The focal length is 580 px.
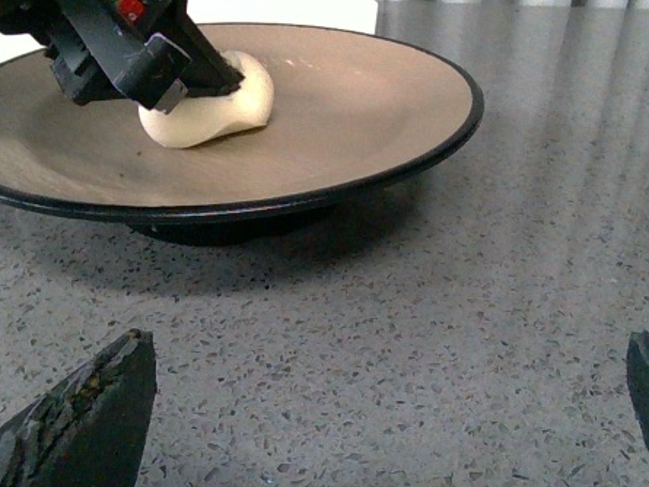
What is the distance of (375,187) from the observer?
18.5 cm

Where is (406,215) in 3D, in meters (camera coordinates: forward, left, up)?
(0.255, -0.036, 0.013)

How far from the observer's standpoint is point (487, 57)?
0.471 m

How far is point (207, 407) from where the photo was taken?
6.47 inches

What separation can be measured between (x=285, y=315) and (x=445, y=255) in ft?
0.230

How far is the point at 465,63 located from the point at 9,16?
1.115ft

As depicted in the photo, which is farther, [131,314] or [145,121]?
[145,121]

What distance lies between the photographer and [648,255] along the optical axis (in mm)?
227

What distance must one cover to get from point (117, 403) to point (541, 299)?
0.159m

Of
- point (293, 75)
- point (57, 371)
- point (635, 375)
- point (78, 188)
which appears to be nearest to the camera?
point (635, 375)

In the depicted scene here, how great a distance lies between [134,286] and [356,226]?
3.62 inches

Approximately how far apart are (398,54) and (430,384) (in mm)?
194

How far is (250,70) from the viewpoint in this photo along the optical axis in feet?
0.916

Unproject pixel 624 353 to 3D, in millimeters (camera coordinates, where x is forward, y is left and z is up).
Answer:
(181, -94, -34)

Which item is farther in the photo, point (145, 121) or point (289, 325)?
point (145, 121)

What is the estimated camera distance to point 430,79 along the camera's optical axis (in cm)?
27.5

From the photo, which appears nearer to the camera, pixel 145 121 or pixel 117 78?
pixel 117 78

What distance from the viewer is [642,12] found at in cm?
62.3

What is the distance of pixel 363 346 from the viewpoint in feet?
0.607

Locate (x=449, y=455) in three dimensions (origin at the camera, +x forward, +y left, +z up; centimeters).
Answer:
(15.0, -3.2, -5.4)

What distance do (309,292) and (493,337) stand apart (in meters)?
0.065

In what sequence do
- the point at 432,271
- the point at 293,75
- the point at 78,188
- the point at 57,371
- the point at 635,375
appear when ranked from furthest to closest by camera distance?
the point at 293,75 > the point at 432,271 > the point at 78,188 > the point at 57,371 > the point at 635,375

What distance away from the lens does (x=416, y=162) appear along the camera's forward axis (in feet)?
0.631
